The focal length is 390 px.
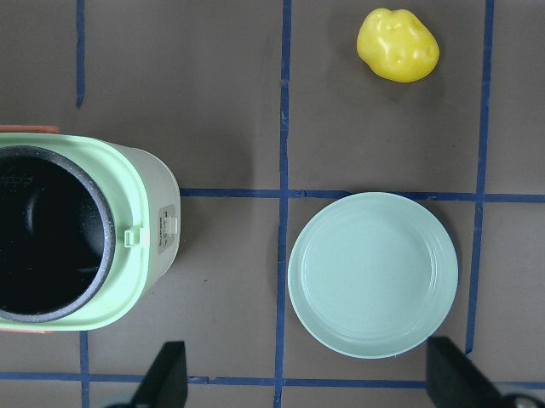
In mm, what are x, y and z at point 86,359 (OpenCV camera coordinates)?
(-241, 201, 495)

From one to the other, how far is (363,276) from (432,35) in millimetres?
284

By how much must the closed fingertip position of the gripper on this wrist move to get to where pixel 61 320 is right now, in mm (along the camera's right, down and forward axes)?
(-181, 34, 150)

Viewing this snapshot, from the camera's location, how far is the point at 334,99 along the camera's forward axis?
0.466m

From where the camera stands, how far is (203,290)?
1.599 feet

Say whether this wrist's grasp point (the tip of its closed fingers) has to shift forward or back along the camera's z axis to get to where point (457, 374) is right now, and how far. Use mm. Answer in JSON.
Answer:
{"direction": "back", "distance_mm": 37}

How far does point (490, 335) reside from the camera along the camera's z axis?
490 mm

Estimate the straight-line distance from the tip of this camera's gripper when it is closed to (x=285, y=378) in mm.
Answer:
375

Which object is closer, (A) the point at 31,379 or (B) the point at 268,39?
(B) the point at 268,39

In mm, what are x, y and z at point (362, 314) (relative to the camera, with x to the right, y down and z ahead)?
(103, 137, 479)

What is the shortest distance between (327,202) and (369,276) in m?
0.103

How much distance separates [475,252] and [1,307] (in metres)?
0.492

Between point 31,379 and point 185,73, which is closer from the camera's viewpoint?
point 185,73

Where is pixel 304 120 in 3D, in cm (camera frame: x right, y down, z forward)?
(3.2, -9.7, 46.9)

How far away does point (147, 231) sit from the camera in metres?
0.320

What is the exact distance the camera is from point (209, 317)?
1.608 feet

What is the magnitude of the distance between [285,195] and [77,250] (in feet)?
0.789

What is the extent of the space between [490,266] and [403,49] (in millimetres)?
281

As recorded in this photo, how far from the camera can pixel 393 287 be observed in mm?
477

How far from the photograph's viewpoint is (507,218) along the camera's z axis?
477mm

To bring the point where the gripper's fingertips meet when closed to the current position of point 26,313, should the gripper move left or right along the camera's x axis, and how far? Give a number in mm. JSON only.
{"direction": "left", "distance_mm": 207}

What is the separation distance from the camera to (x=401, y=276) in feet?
1.560

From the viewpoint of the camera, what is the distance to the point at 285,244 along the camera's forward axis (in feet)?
1.583

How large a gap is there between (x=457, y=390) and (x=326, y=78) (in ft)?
1.307
